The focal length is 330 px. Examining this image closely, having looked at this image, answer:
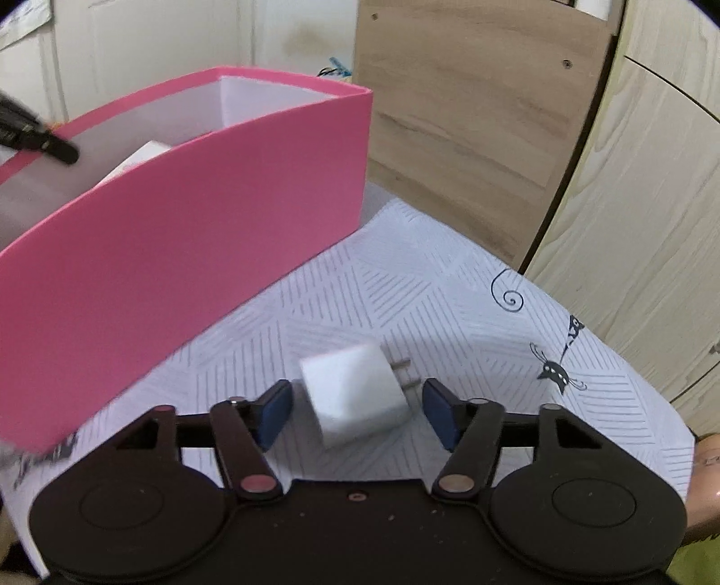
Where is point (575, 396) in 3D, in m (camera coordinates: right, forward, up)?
(0.138, 0.173, -0.052)

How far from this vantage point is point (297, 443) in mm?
151

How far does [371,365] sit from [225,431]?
8.9 centimetres

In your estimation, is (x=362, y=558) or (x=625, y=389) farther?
(x=625, y=389)

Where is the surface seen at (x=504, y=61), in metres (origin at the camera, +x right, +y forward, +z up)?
(0.219, 0.355, 0.371)

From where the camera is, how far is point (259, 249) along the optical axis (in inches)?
7.32

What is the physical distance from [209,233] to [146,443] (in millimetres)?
107

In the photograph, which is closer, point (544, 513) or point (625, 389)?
point (544, 513)

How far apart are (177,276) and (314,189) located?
9.4 cm

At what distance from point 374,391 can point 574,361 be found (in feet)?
0.477

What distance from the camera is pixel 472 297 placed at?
0.220m

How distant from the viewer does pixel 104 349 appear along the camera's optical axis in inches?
5.15

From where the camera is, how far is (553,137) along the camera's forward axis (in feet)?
1.244

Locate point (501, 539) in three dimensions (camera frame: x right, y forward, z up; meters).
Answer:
(0.024, 0.042, -0.037)

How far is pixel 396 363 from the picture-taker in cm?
18.4

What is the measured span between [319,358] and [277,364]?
1.26 inches

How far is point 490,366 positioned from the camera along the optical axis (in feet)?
0.608

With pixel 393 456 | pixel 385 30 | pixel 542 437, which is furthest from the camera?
pixel 385 30

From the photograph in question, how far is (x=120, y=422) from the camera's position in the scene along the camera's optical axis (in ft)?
0.472

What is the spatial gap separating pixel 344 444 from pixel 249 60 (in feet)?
5.181

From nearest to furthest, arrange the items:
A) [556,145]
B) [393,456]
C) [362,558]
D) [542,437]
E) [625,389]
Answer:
1. [362,558]
2. [542,437]
3. [393,456]
4. [625,389]
5. [556,145]

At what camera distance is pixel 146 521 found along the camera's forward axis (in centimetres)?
4.0

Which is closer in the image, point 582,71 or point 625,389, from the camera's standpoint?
point 625,389
